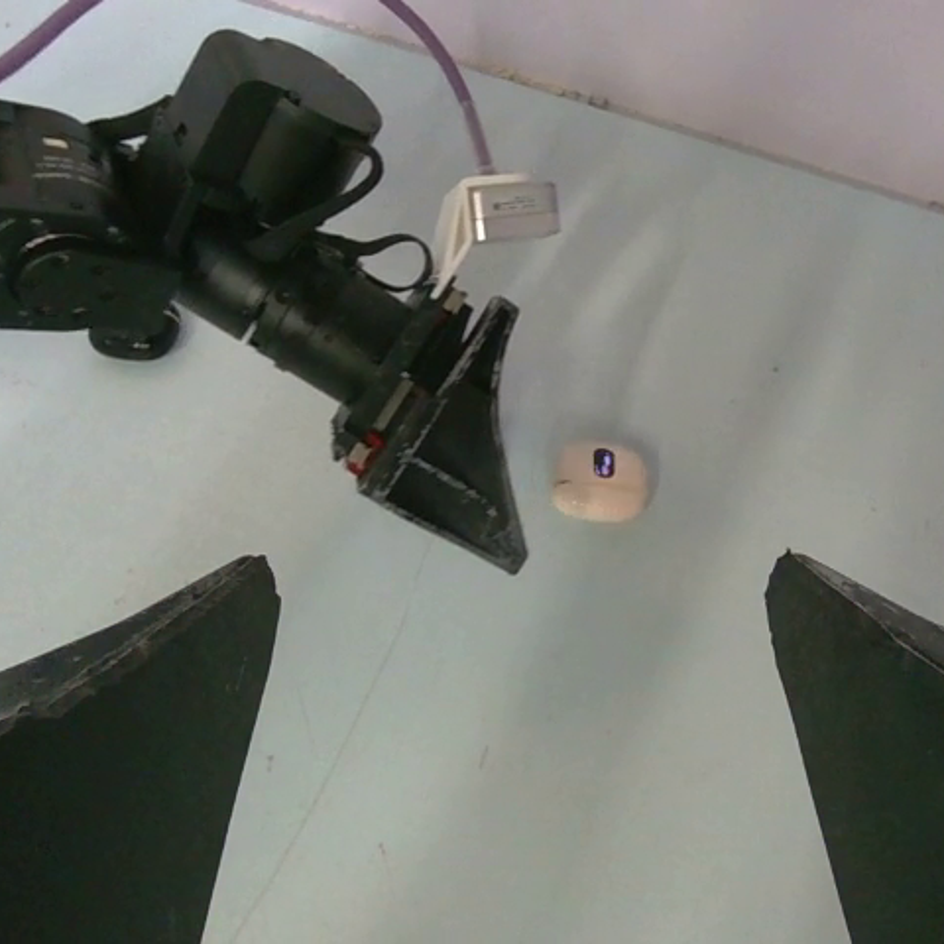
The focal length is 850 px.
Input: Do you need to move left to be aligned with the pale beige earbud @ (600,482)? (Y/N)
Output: N.
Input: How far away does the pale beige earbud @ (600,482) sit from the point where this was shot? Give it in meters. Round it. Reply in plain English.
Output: 0.48 m, roughly.
